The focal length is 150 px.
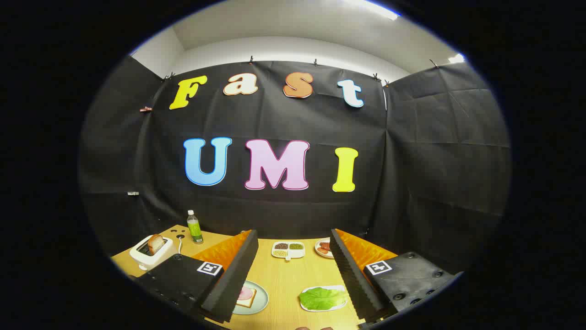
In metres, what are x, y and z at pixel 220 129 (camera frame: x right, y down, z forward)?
(-0.462, -0.291, 0.793)

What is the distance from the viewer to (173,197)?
74.0cm

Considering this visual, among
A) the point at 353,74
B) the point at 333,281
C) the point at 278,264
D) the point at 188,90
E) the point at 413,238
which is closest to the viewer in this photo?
the point at 333,281

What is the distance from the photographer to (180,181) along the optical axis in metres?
0.75

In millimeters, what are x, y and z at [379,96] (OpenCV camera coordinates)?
(668, -696, 937)

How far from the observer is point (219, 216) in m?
0.78

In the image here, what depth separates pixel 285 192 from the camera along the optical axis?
0.83 meters

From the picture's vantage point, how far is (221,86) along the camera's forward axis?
78.9cm

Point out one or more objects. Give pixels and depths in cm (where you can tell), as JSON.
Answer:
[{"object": "small white tray", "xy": [314, 310]}, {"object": "wooden table", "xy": [284, 275], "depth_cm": 44.1}, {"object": "white toaster", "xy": [149, 257]}, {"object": "pale plate", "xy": [261, 302]}, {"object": "green bottle", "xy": [194, 227], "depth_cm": 57.8}]

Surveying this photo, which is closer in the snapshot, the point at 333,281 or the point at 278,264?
the point at 333,281

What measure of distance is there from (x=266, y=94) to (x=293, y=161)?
1.732 feet

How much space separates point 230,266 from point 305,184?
0.78m

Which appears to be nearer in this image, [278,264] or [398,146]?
[278,264]

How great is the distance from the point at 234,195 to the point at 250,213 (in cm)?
14.8

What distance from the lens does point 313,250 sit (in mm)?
649

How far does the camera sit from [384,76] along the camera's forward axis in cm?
96.6

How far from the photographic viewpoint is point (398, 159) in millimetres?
837

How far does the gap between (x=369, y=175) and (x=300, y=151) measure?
483 mm
